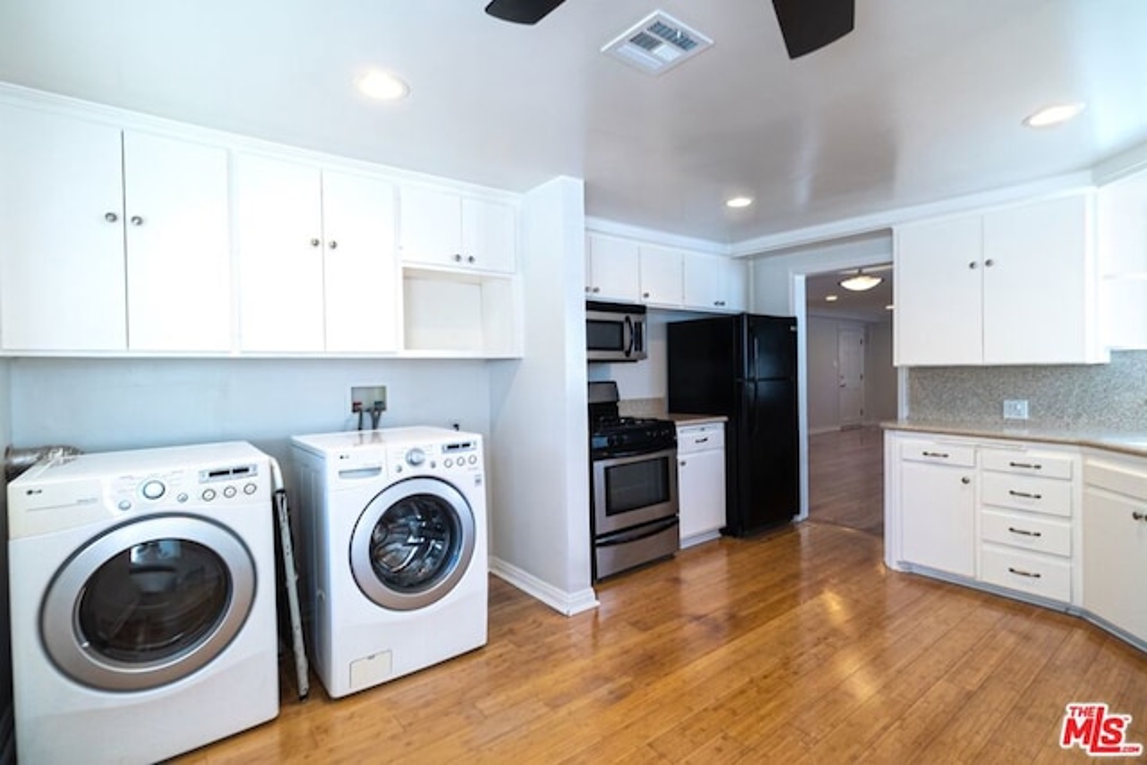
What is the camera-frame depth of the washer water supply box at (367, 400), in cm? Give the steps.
Opposite edges: (350, 399), (387, 399)
Real size across the line of sight ≈ 20.4 cm
Size in the image = 387 − 350 = 37 px
Focal length ≈ 550 px
Distance = focal length × real size ÷ size in the image = 550 × 20.4 ÷ 37 = 303.2 cm
